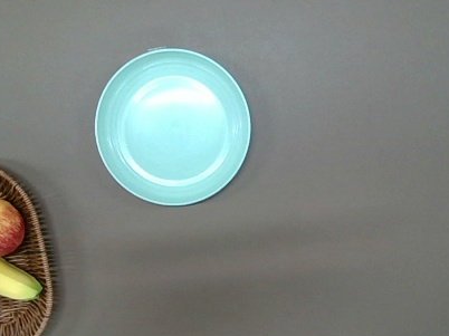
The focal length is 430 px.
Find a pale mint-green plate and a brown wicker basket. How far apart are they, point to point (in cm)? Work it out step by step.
Pale mint-green plate: pixel (172, 112), depth: about 56.6 cm
Brown wicker basket: pixel (12, 324), depth: about 60.3 cm
Offset in the image plane: about 36.8 cm
Depth offset = 60.3 - 56.6 = 3.7 cm
Distance = sqrt(offset in the image plane^2 + depth offset^2) = sqrt(36.8^2 + 3.7^2) = 37.0 cm
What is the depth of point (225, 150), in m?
0.57
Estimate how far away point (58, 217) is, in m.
0.60
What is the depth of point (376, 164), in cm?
57.1
